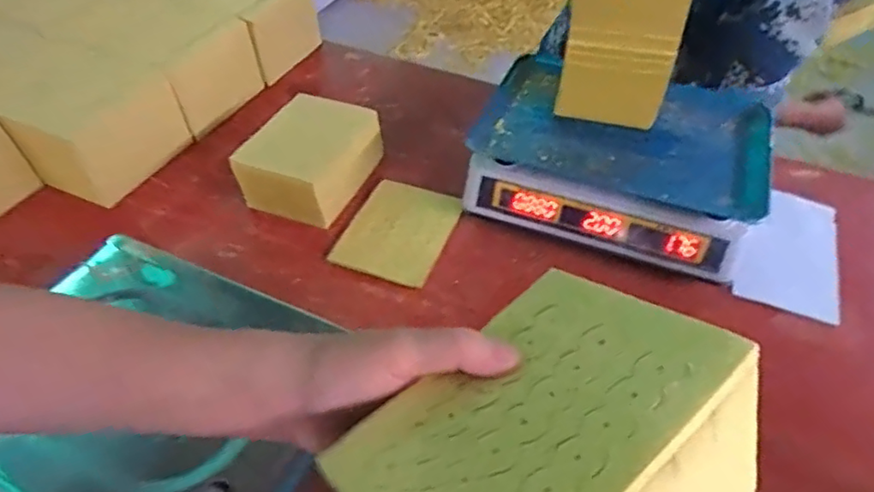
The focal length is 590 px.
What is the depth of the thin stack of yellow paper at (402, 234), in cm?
73.7
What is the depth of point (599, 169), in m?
0.72
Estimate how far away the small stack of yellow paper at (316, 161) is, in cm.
76.9
